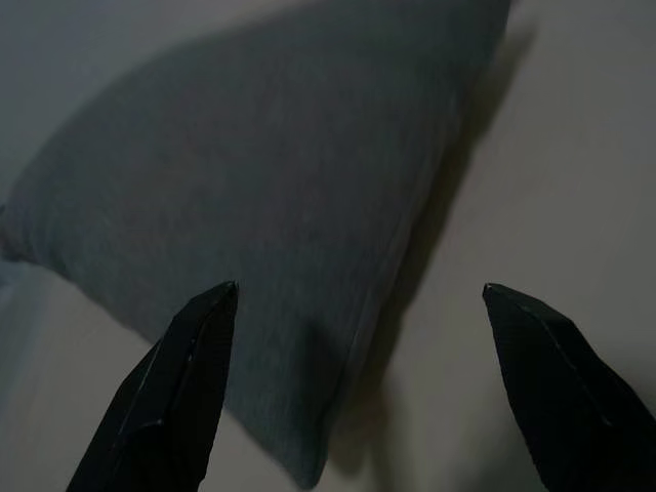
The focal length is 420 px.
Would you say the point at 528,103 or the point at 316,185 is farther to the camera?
the point at 528,103

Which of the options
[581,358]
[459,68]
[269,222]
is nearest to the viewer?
[581,358]

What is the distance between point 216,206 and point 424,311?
104mm

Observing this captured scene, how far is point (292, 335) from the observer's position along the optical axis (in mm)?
142

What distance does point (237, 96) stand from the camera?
18.4 centimetres

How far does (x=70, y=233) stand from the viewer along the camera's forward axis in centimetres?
21.0

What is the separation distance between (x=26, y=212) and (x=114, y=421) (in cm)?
24.8

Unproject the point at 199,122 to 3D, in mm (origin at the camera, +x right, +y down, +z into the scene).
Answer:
(-59, -55, 189)

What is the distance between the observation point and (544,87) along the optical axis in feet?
0.752

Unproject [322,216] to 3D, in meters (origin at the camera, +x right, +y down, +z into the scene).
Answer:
(-0.002, -0.010, 0.153)

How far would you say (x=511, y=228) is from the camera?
195 millimetres

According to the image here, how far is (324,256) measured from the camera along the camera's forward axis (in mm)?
150

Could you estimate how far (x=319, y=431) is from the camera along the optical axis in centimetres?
14.3

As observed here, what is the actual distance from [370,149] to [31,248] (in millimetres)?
214

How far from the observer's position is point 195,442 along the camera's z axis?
0.244 feet

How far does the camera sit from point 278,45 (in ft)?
0.622

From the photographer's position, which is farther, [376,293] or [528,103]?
[528,103]

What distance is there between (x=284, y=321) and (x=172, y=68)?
167mm

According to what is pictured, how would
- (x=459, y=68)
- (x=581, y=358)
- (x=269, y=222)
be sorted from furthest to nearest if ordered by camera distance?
(x=459, y=68), (x=269, y=222), (x=581, y=358)

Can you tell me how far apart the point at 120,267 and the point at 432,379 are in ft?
0.467

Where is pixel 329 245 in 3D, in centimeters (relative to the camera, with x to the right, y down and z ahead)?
(0.1, 0.1, 15.1)

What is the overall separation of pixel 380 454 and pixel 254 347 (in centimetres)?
7.6

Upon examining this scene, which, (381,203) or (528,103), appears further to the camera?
(528,103)
